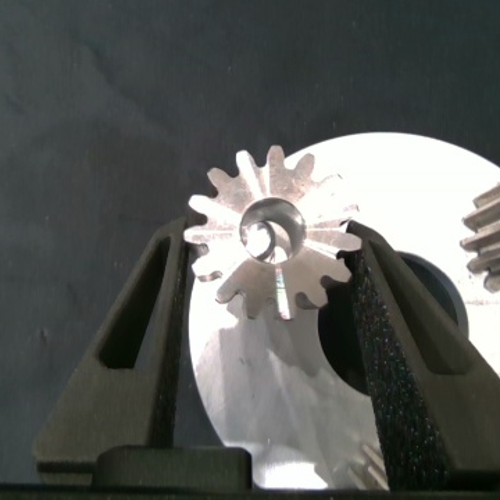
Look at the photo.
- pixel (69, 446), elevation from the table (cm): 9.6
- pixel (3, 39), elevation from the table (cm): 0.0
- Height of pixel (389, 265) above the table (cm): 6.4
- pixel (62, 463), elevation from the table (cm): 9.7
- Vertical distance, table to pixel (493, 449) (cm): 9.3
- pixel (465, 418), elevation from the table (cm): 9.0
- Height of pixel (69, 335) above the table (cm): 0.0
